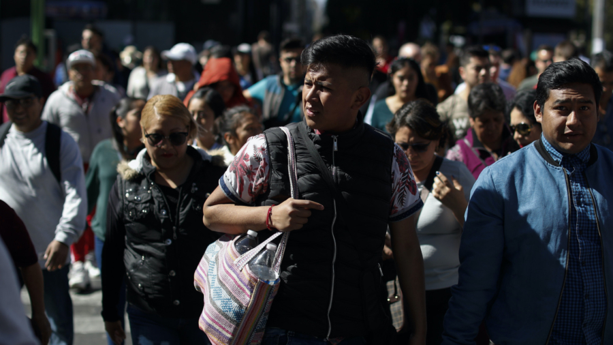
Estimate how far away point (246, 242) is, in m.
2.260
